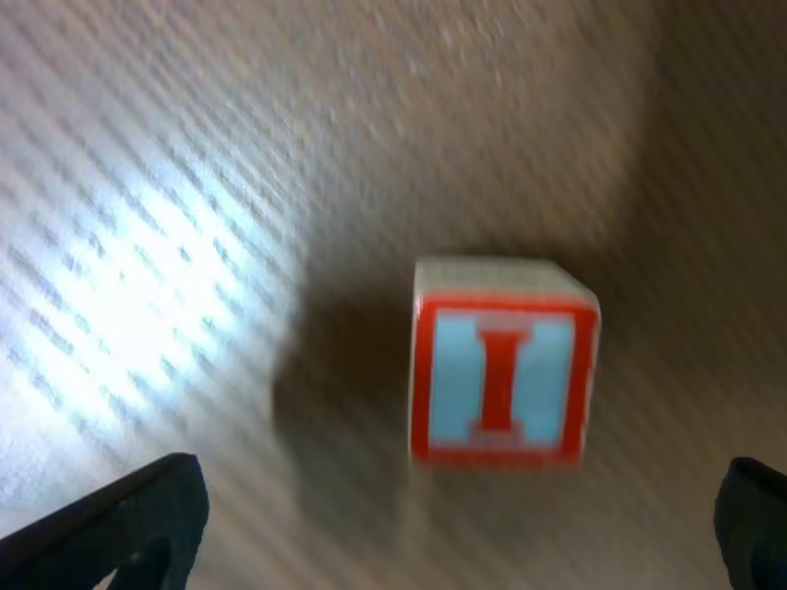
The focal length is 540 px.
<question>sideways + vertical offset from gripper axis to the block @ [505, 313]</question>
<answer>0.8cm to the right; 3.3cm up.</answer>
